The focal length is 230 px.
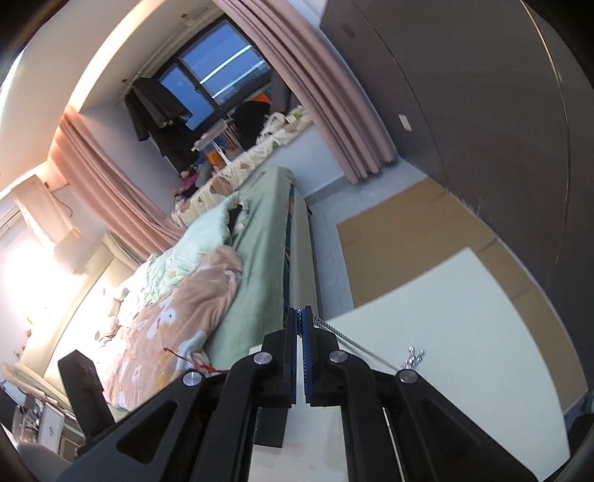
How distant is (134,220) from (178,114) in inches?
45.75

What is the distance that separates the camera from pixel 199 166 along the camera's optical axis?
96.51 inches

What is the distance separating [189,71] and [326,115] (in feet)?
6.660

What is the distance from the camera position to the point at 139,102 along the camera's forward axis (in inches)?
58.26

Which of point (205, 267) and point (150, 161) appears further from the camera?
point (150, 161)

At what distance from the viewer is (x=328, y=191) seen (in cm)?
178.4

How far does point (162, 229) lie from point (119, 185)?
0.635 meters

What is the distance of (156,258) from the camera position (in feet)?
4.549

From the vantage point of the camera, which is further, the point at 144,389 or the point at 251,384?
the point at 144,389

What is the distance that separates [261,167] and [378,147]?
89.9 centimetres

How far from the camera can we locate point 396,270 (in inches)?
36.21

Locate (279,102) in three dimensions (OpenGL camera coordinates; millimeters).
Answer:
(-141, 1243, -1580)

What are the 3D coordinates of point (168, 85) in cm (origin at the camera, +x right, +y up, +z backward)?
(-159.1, 209.6, -192.4)

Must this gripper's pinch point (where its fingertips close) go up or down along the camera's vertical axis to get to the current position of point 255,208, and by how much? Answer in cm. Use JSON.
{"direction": "up", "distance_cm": 25.9}

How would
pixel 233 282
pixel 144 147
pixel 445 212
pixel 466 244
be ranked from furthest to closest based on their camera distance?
pixel 144 147 > pixel 445 212 > pixel 466 244 > pixel 233 282

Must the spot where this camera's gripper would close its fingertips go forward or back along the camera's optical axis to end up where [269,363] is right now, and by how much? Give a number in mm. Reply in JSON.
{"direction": "back", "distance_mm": 51}

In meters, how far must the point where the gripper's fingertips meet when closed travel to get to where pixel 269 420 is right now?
0.227

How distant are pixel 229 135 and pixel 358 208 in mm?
1674

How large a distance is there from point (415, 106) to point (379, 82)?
342 mm

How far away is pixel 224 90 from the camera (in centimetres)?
204.4

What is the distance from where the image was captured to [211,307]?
0.602 meters

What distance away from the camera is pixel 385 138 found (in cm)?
141.2

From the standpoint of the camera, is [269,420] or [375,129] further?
[375,129]

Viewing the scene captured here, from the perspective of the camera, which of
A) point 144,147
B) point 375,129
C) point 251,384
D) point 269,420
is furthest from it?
point 144,147

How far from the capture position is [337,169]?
1.690 m

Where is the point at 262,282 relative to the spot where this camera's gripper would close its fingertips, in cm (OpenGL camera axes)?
(-9.8, -4.5, -51.4)

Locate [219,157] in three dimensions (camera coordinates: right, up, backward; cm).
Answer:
(-64.4, 81.3, -172.8)
